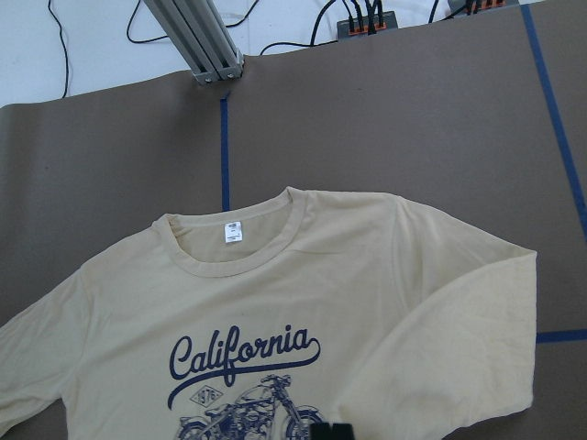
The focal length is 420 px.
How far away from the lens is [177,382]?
0.485 m

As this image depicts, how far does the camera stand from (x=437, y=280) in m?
0.458

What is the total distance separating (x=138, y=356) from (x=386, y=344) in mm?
293

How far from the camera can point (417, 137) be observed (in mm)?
512

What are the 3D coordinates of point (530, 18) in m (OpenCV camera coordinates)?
(0.294, -0.250, 0.527)

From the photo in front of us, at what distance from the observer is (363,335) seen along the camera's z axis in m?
0.457

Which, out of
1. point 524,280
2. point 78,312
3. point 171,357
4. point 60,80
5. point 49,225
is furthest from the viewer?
point 60,80

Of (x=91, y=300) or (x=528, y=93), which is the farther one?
(x=91, y=300)

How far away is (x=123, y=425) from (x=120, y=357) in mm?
76

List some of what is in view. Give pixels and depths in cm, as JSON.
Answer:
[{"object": "aluminium post", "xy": [197, 41], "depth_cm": 52.2}]

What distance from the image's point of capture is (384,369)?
399 millimetres

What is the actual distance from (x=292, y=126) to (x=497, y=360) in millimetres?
355

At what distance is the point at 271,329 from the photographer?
481 mm

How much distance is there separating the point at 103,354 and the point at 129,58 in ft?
1.793

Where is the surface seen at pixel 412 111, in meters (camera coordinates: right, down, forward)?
(0.145, -0.133, 0.523)

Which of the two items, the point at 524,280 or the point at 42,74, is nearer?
the point at 524,280

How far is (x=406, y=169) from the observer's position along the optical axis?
19.80 inches

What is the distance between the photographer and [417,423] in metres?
0.378
